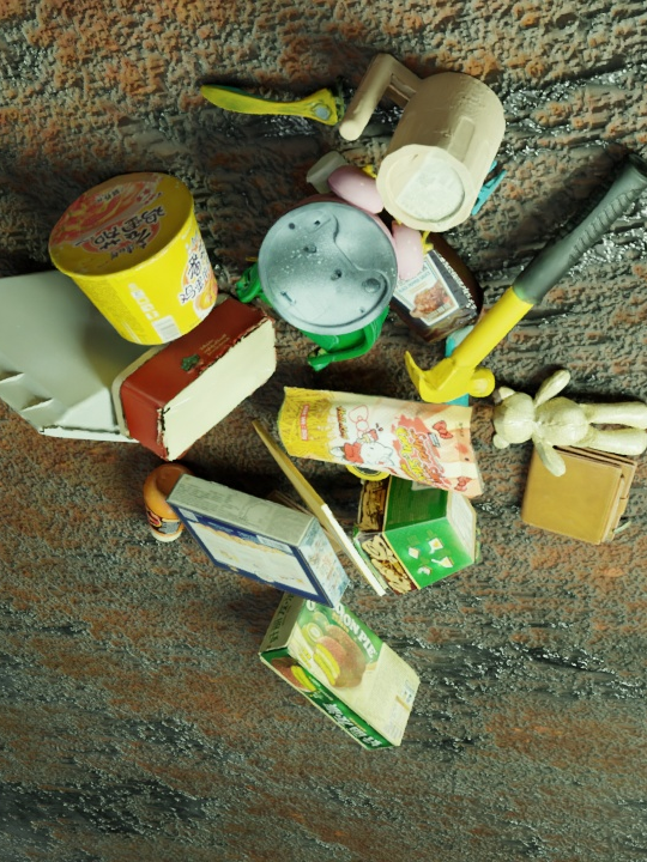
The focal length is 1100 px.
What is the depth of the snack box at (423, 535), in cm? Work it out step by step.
Edges: (352, 536), (477, 536)
True size ≈ 13.8 cm
Size in pixels = 477 − 352 = 125 px
Depth = focal length × true size / size in pixels = 1100 × 13.8 / 125 = 121.4 cm
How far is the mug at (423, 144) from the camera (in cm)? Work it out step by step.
Edges: (464, 73), (404, 225)
True size ≈ 12.8 cm
Size in pixels = √((464 − 404)² + (225 − 73)²) = 163 px
Depth = focal length × true size / size in pixels = 1100 × 12.8 / 163 = 86.4 cm
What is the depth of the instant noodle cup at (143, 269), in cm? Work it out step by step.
Edges: (84, 192), (205, 318)
True size ≈ 16.3 cm
Size in pixels = √((205 − 84)² + (318 − 192)²) = 175 px
Depth = focal length × true size / size in pixels = 1100 × 16.3 / 175 = 102.5 cm
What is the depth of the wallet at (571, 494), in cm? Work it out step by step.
Edges: (526, 479), (627, 503)
True size ≈ 11.0 cm
Size in pixels = √((627 − 526)² + (503 − 479)²) = 104 px
Depth = focal length × true size / size in pixels = 1100 × 11.0 / 104 = 116.3 cm
